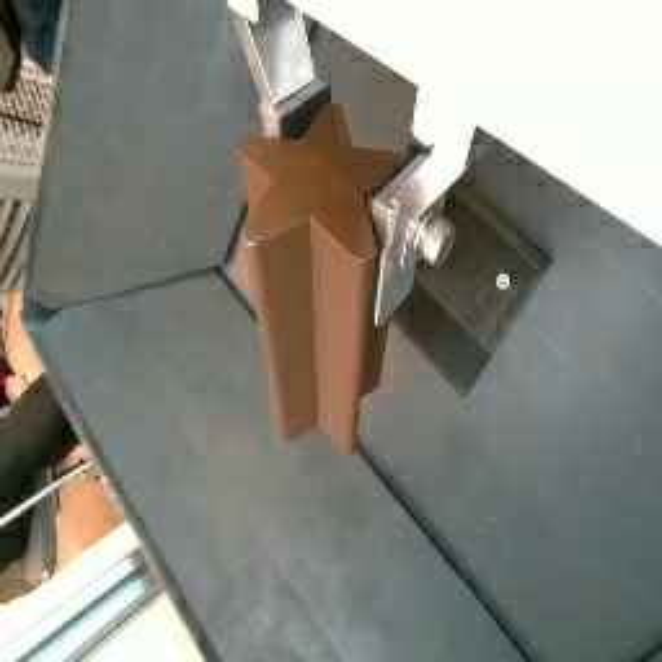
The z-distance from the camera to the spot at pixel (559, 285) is 32.9 cm.
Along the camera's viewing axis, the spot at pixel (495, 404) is 36.5 cm out.
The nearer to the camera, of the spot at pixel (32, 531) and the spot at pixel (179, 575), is the spot at pixel (179, 575).
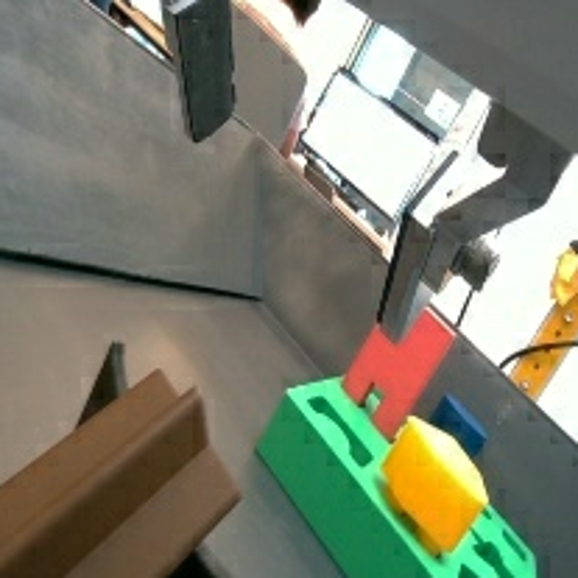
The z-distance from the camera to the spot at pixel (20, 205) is 33.7 cm.
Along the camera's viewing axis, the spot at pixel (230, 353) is 47.0 cm out.
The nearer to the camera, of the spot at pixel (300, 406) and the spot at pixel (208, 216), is the spot at pixel (300, 406).
